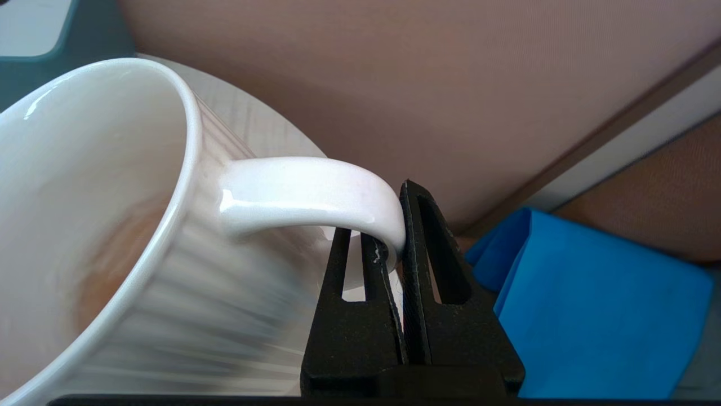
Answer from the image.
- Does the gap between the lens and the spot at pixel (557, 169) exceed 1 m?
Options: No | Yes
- No
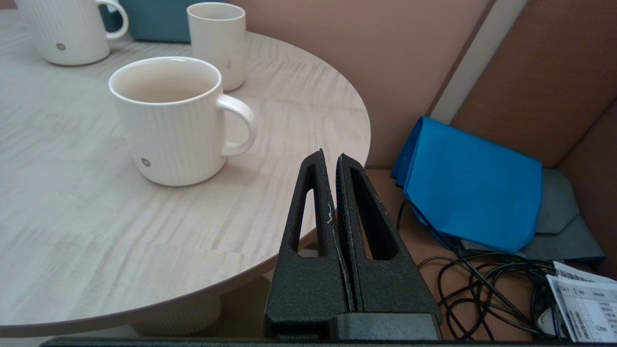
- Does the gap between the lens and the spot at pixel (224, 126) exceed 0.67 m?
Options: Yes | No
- No
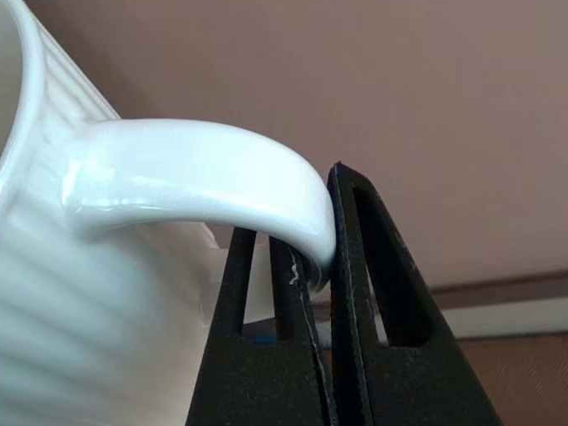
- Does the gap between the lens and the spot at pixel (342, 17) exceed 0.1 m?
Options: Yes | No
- Yes
